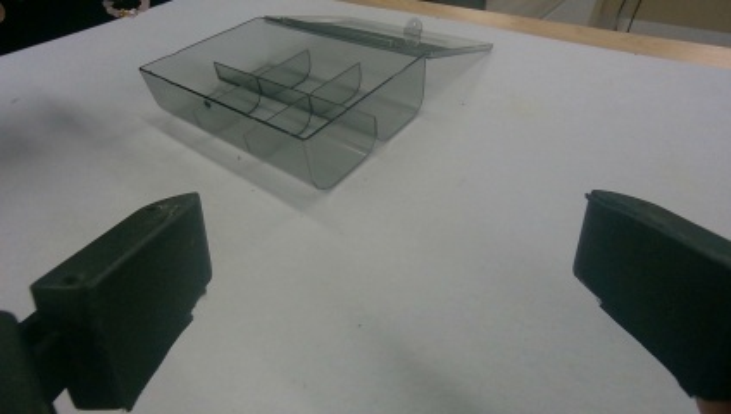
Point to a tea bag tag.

No tea bag tag in this image

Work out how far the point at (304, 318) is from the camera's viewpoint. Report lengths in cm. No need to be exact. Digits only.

17

